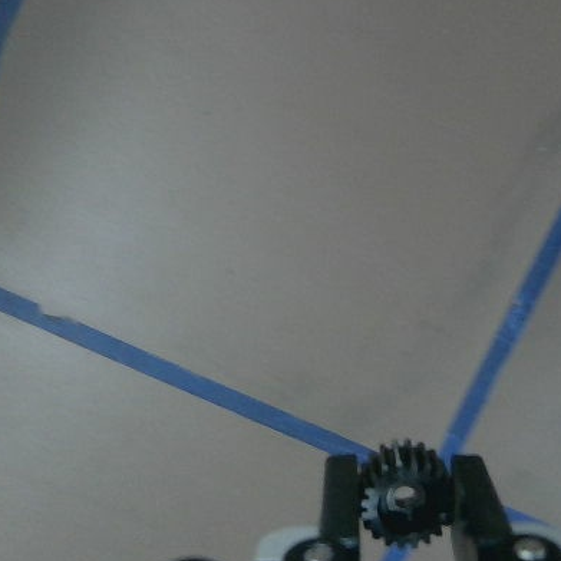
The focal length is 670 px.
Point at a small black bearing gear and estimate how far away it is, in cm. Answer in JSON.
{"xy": [406, 497], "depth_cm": 15.8}
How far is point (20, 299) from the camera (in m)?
0.287
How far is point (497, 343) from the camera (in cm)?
29.3
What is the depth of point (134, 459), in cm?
30.3
